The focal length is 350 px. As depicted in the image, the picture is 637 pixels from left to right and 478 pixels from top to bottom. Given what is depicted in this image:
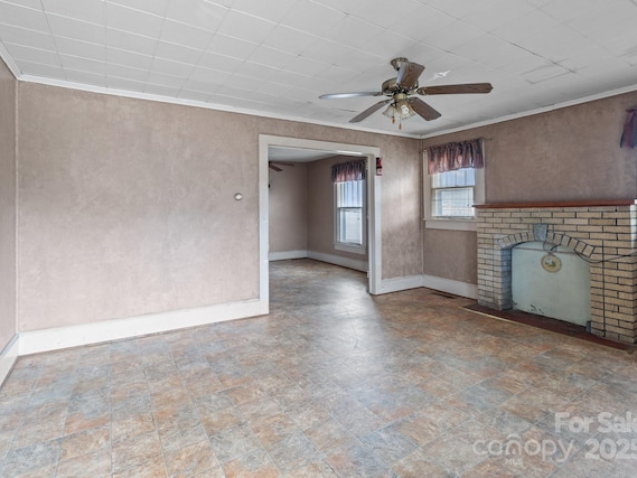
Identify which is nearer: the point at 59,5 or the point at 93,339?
the point at 59,5

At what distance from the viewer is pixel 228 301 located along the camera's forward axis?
434 cm

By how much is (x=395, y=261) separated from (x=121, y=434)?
4554 millimetres

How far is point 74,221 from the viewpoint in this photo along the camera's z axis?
11.4 feet

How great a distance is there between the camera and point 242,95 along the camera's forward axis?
385cm

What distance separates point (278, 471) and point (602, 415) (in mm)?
2104

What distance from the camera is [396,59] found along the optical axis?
2.95 meters

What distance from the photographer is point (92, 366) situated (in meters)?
3.04

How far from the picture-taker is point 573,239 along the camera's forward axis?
13.1 feet

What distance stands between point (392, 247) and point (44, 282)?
15.1 feet

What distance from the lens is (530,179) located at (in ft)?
15.1

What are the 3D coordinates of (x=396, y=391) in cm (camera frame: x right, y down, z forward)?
(58, 113, 262)

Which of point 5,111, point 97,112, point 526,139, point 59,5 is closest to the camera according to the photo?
point 59,5

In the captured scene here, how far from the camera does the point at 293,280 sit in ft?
22.4

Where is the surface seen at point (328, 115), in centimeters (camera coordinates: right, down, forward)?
(13, -162, 462)

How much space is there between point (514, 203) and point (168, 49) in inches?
172

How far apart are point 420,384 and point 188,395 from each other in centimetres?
175

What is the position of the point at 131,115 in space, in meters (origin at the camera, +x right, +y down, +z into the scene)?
(-2.00, -1.31, 3.71)

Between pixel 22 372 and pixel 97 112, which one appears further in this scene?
pixel 97 112

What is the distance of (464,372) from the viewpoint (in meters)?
2.92

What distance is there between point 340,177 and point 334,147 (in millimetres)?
3119

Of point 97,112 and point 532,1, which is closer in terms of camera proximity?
point 532,1

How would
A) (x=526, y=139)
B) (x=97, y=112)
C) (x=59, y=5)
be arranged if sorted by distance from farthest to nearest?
(x=526, y=139)
(x=97, y=112)
(x=59, y=5)
